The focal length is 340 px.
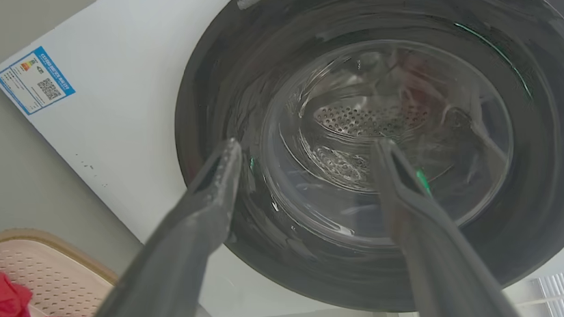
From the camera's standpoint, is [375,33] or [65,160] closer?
[375,33]

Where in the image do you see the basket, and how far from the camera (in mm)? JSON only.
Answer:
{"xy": [42, 268], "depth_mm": 415}

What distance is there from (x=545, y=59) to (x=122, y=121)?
1.692 ft

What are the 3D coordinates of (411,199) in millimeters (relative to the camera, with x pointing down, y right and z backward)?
(10, 31, -80)

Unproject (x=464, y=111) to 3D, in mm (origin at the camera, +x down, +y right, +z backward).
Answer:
(-55, 218, -381)

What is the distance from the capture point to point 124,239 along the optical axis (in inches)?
24.80

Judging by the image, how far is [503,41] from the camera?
290 millimetres

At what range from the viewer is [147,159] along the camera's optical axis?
51.7 cm

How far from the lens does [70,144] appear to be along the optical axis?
0.54 m

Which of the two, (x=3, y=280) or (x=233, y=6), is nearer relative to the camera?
(x=233, y=6)

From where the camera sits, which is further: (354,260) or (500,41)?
(354,260)

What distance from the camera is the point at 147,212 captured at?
0.59 metres

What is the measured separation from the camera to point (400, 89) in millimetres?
406

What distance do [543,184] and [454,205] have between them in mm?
117

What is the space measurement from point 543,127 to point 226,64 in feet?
1.12

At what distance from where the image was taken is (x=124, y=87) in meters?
0.46

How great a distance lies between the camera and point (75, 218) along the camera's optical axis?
568 mm

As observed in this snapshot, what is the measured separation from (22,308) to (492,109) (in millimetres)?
588
